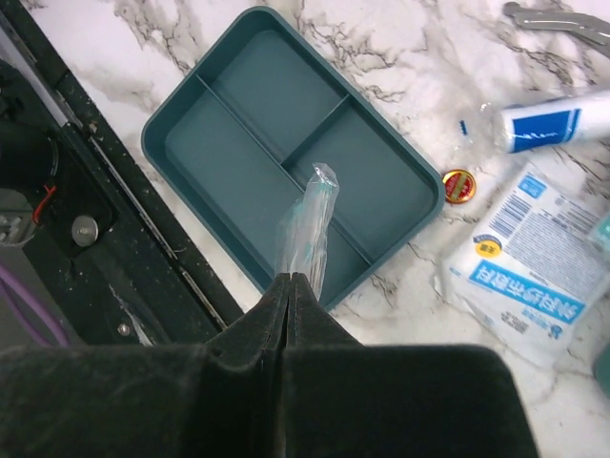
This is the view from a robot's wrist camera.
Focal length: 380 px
Operator: the depth at the spot at x=170, y=156? A rough figure will do.
Robot: around 34cm
Operator: What's the z-distance of the spot at x=105, y=223 from the camera? A rough figure will do.
Robot: around 35cm
Operator: how far behind the spot at x=587, y=116, depth-wise, is the spot at x=450, y=39? A rough figure will do.
Robot: around 4cm
Operator: 12cm — is the spot at x=526, y=71 closer than that to the camera? Return a boolean.
Robot: false
Operator: If I'm looking through this camera, how far away is the spot at x=493, y=79? A rough figure will do.
Robot: around 28cm
Operator: how far the spot at x=526, y=71 from the spot at x=493, y=79
A rough figure will do.
Robot: around 2cm
Operator: How long would a straight line from the spot at x=170, y=156 to the spot at x=105, y=223 be? A rough figure will do.
Robot: around 9cm
